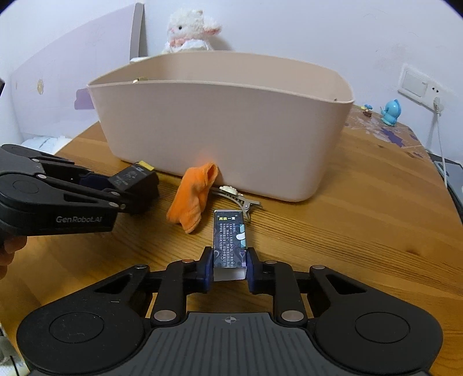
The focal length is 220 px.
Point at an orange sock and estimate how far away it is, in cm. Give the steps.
Location: (195, 195)
Opposite edges: (180, 224), (207, 163)
Apparent size = sqrt((207 - 180)^2 + (224 - 163)^2) = 67 px
Physical size: about 6.3 cm
Depth = focal length * physical size / apparent size = 220 * 6.3 / 67 = 20.7 cm
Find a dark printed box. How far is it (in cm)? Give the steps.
Location: (229, 239)
Opposite edges: (213, 245), (246, 245)
Apparent size = 246 - 213 = 33 px
Physical size: about 2.2 cm
Depth = focal length * physical size / apparent size = 220 * 2.2 / 33 = 14.7 cm
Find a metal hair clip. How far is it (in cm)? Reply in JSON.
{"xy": [240, 198], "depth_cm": 21.1}
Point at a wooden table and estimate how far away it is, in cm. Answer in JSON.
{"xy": [361, 208], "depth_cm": 22.5}
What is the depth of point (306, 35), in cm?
41.4
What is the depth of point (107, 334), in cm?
4.4
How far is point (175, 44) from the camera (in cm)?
43.9
